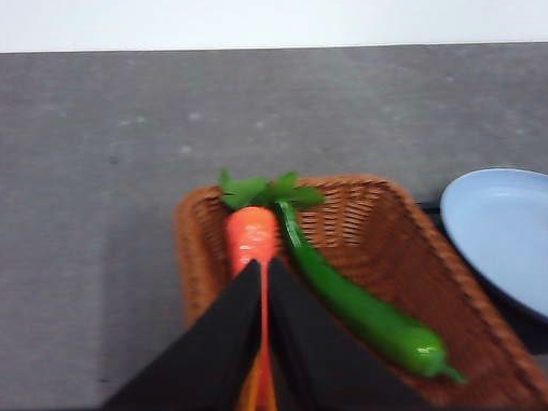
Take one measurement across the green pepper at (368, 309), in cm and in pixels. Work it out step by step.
True span ≈ 14.7 cm
Opposite edges: (281, 231), (440, 374)
Span in pixels = √((440 − 281)² + (374 − 231)²) = 214 px
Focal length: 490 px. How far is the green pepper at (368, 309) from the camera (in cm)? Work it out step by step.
Distance from the camera = focal length × true span ÷ span in pixels = 490 × 14.7 ÷ 214 = 33.7 cm
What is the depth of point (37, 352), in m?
0.343
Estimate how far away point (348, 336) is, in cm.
8.7
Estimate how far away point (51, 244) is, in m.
0.425
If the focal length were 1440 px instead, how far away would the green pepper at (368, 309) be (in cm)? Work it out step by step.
Distance from the camera = focal length × true span ÷ span in pixels = 1440 × 14.7 ÷ 214 = 98.9 cm
